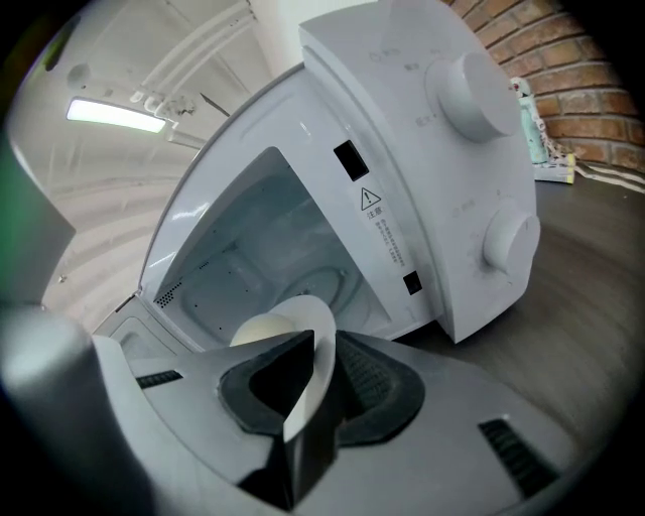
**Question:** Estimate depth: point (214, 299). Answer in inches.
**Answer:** Approximately 10.4 inches.

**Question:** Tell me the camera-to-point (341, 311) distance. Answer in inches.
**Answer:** 7.9 inches or so.

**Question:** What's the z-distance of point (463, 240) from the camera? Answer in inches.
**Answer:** Estimated at 2.5 inches.

